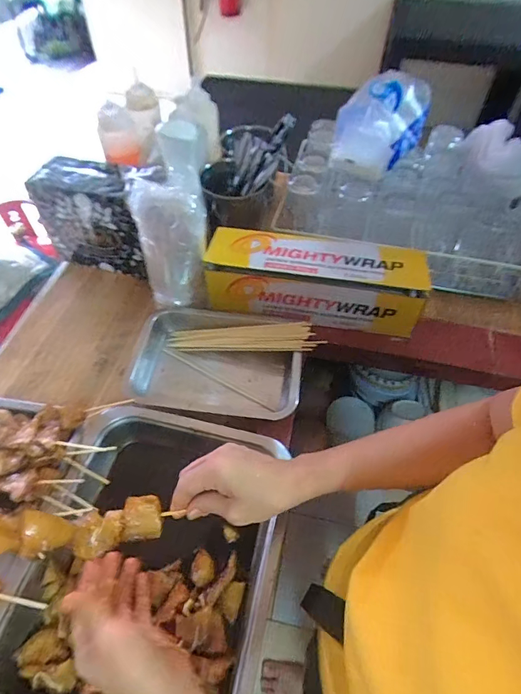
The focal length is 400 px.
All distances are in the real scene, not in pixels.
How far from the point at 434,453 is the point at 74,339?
1.947 ft

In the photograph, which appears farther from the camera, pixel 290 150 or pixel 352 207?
pixel 290 150

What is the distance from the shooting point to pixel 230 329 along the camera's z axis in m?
0.675

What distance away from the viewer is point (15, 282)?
1.177m

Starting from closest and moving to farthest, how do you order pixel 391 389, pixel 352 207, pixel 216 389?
pixel 216 389 < pixel 352 207 < pixel 391 389

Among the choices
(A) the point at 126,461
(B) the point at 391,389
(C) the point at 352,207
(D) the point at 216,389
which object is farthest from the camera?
(B) the point at 391,389

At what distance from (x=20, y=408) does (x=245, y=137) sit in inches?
24.04

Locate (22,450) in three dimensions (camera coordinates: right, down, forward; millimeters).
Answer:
(-290, 126, 488)

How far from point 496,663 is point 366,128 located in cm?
69.4

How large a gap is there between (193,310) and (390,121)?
0.463m

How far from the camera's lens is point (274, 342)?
25.33 inches

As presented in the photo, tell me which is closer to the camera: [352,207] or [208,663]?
[208,663]

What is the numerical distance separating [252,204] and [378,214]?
0.238 metres

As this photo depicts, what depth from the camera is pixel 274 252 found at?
67.5cm

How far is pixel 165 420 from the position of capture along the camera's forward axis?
545 millimetres

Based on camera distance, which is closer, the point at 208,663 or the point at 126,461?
the point at 208,663

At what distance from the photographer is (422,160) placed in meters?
0.764

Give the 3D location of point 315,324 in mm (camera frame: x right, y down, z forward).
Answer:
(99, -40, 714)

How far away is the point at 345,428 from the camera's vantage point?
3.967ft

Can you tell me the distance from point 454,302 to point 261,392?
15.66 inches

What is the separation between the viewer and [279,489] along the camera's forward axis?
0.378m

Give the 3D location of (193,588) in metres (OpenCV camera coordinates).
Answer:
(-0.076, 0.276, 0.457)

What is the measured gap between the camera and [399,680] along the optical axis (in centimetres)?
24.3
